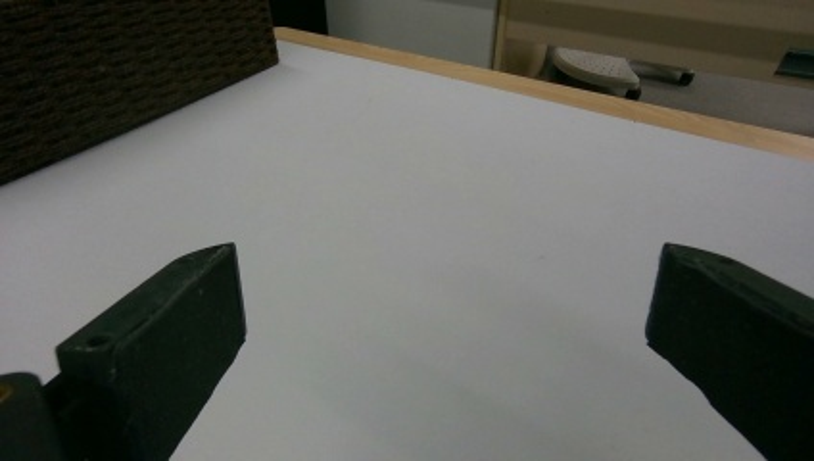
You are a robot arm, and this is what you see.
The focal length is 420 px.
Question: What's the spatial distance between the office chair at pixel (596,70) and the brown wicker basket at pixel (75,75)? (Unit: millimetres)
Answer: 1797 mm

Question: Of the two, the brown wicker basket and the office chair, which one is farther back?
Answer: The office chair

